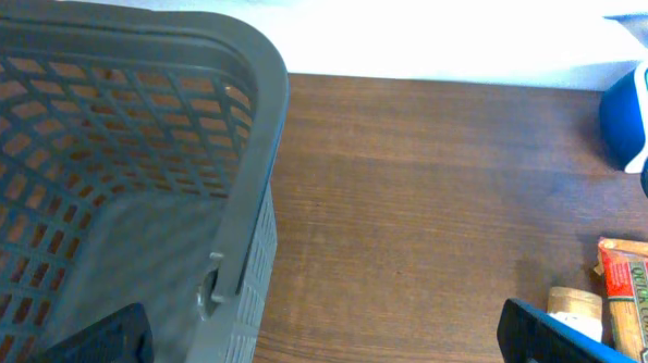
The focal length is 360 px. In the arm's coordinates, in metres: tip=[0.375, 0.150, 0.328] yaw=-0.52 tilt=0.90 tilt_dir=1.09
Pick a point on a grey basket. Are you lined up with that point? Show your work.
Grey basket: at (162, 185)
Going straight down, the gripper lands at: (339, 354)
Error right in the image ≈ -0.223 m
Error up in the image ≈ 0.195 m
Image right, in the arm's axes = (cos(yaw), sin(yaw)) = (cos(-0.52), sin(-0.52)) = (0.868, -0.497)
Image up, in the arm's axes = (-sin(yaw), cos(yaw)) = (0.497, 0.868)
Move = error right · image right + error up · image up = -0.223 · (0.868, -0.497) + 0.195 · (0.497, 0.868) = (-0.097, 0.280) m
Goal = tip + move = (0.375, 0.150) + (-0.097, 0.280) = (0.278, 0.430) m
Length of the move = √((-0.097)² + 0.280²) = 0.296 m
Lined up (within 0.02 m)? 0.296 ≥ 0.02, so no
